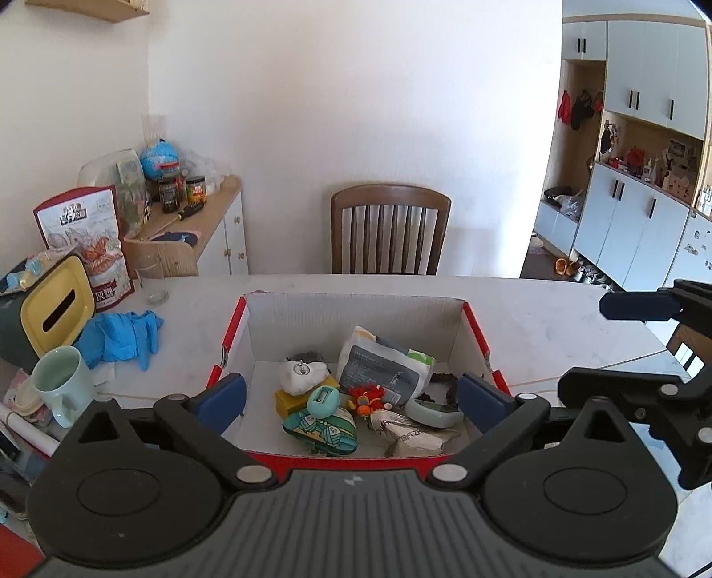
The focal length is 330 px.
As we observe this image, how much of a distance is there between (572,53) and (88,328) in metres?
3.503

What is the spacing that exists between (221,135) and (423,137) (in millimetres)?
736

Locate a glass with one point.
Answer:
(151, 280)

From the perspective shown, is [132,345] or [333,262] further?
[333,262]

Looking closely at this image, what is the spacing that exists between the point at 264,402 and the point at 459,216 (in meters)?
1.187

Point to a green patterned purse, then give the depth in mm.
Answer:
[321,429], 309 mm

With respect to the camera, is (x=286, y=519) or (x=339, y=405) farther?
(x=339, y=405)

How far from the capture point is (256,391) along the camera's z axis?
1.306 feet

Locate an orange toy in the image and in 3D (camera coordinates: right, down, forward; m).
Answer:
(367, 398), at (0.017, 0.111, 0.352)

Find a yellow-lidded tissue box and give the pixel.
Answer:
(54, 307)

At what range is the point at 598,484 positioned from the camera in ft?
0.139

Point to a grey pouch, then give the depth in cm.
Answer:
(378,374), 37.0 cm

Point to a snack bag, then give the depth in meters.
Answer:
(89, 244), 0.447 meters

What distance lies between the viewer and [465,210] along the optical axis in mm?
1313

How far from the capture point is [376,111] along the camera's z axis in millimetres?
1052

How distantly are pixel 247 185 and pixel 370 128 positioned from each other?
0.494m

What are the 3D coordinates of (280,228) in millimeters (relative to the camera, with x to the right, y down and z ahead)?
(-277, -262, 1250)

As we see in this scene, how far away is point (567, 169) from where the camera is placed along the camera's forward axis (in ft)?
8.574

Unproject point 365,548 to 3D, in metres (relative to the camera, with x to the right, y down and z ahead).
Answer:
(0.002, 0.039, 0.041)

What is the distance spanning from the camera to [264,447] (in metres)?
0.333

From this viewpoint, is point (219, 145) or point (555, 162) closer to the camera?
point (219, 145)

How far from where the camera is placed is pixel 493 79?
100.3 centimetres

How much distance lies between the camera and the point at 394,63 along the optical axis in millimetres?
955
